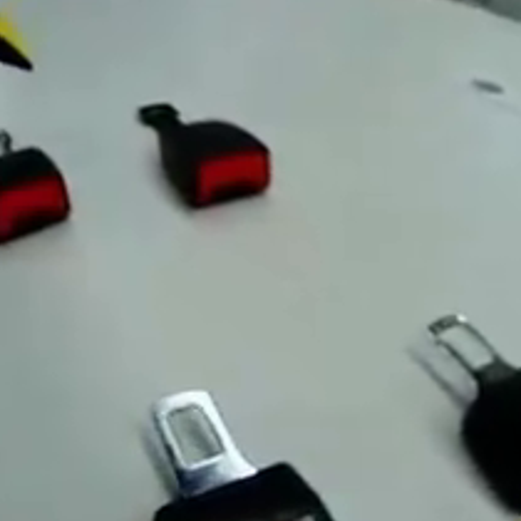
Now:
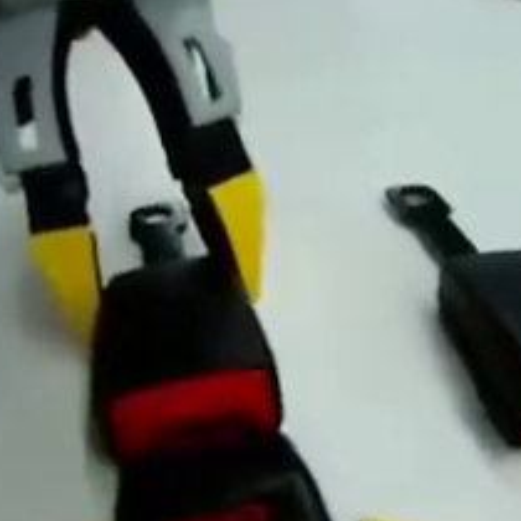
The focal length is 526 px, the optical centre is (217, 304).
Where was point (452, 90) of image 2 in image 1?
[208, 44]
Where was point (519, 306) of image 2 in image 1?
[194, 140]
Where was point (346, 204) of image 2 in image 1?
[114, 120]
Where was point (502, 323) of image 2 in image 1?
[182, 148]
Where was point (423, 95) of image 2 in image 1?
[183, 50]
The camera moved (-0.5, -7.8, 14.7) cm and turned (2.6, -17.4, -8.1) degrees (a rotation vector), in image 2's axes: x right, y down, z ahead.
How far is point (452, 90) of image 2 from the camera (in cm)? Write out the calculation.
In image 1: (208, 44)
Lens distortion: too large to triangulate
Depth ≈ 38.7 cm
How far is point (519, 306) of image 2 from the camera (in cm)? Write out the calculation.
In image 1: (194, 140)
Lens distortion: too large to triangulate
Depth ≈ 14.3 cm
